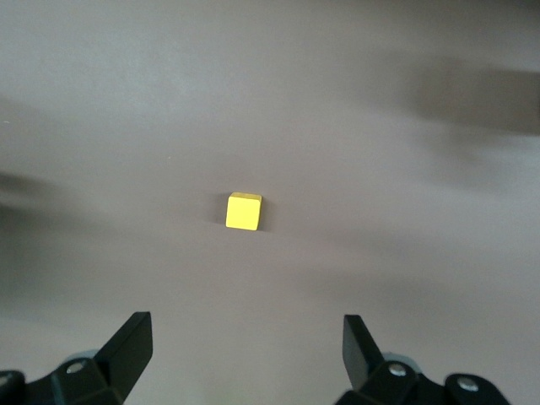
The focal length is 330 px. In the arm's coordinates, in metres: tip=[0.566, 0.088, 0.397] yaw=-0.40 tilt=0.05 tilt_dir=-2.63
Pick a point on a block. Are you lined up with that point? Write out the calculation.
Block: at (243, 212)
Where the gripper would land: (270, 202)
Error right in the picture ≈ -0.041 m
Error up in the picture ≈ -0.008 m
Picture right, in the arm's axes = (cos(yaw), sin(yaw)) = (cos(-0.40), sin(-0.40)) = (0.921, -0.389)
Picture up, in the arm's axes = (-sin(yaw), cos(yaw)) = (0.389, 0.921)
Move = error right × picture right + error up × picture up = -0.041 × (0.921, -0.389) + (-0.008) × (0.389, 0.921) = (-0.041, 0.009) m
Target = tip + move = (0.566, 0.088) + (-0.041, 0.009) = (0.525, 0.097) m
Length of the move = √((-0.041)² + 0.009²) = 0.042 m
Lined up (within 0.02 m)? 0.042 ≥ 0.02, so no
